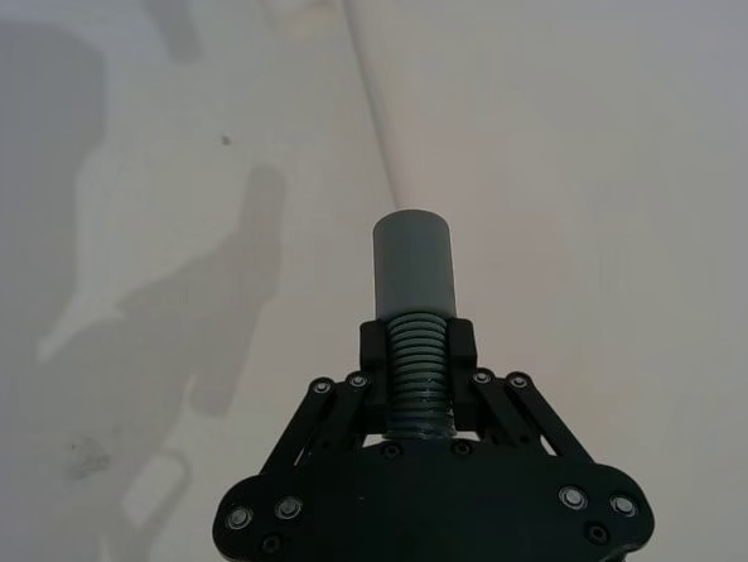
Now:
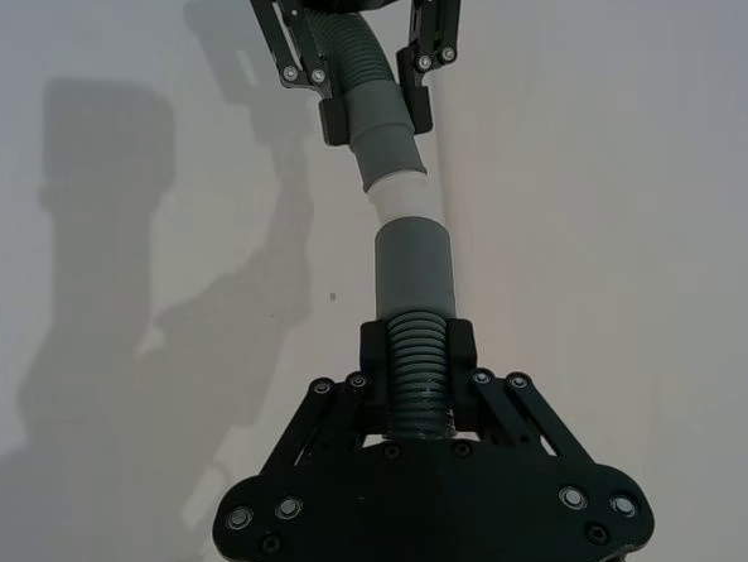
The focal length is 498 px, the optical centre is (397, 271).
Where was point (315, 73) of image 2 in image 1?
out of view
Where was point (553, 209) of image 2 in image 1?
[469, 14]
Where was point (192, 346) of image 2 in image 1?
[43, 203]
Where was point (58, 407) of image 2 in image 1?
out of view
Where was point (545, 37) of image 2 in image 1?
out of view
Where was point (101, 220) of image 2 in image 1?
out of view
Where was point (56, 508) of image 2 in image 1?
out of view
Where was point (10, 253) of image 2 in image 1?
out of view
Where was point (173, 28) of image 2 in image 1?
out of view
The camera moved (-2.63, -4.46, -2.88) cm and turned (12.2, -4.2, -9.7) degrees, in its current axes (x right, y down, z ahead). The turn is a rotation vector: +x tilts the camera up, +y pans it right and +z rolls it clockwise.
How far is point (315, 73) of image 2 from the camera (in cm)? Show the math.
In image 1: out of view, so can't triangulate
Depth ≈ 18.2 cm
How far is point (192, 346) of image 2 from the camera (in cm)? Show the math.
In image 1: (43, 203)
Lens distortion: small
Corrected for the turn = (43, 203) rotated by (-12.2, 4.2, 9.7) degrees = (107, 258)
Disparity in y = 258 − 346 = -88 px
Pixels from centre = 258 − 271 = -13 px
Depth = (focal length × move down − pixels from centre × move ahead) ÷ disparity = (498 × (-4.46) − (-13) × (-2.88)) ÷ (-88) = (-2221.08 − 37.44) ÷ (-88) = -2258.52 ÷ (-88) = 25.7 cm
